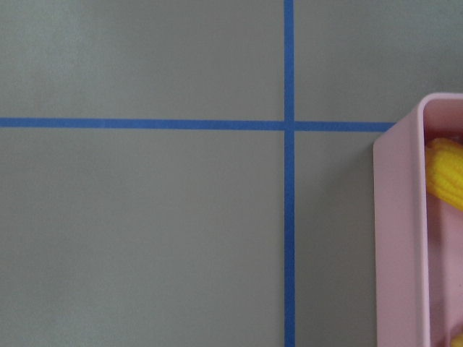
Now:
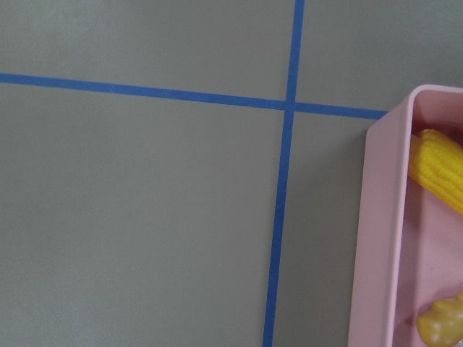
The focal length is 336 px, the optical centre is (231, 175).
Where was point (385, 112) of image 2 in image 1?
[391, 124]
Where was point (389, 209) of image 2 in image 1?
[409, 228]
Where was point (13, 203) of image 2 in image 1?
[5, 253]
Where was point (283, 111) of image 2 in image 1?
[282, 132]
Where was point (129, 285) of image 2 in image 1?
[135, 332]
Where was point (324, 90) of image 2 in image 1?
[323, 106]
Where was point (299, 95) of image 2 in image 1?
[298, 114]
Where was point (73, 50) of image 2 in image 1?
[59, 87]
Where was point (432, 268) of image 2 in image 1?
[459, 285]
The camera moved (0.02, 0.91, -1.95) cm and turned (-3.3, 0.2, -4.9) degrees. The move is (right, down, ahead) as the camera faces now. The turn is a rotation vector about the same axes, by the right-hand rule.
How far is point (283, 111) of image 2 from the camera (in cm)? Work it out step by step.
Same point in image 1: (282, 132)
Lens distortion: small
With the camera's turn undone = (282, 132) rotated by (3.3, -0.2, 4.9) degrees = (286, 117)
Shift in y = 117 - 111 = 6 px, too small to triangulate
Estimated depth ≈ 35.0 cm
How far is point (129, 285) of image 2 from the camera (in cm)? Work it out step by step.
Same point in image 1: (135, 332)
Lens distortion: small
With the camera's turn undone = (135, 332) rotated by (3.3, -0.2, 4.9) degrees = (124, 301)
Shift in y = 301 - 285 = 16 px
Pixels from centre = 301 - 175 = 126 px
Depth = (focal length * move down - pixels from centre * move ahead) / shift = (336 * 0.91 - 126 * (-1.95)) / 16 = (305.76 - (-245.7)) / 16 = 551.46 / 16 = 34.5 cm
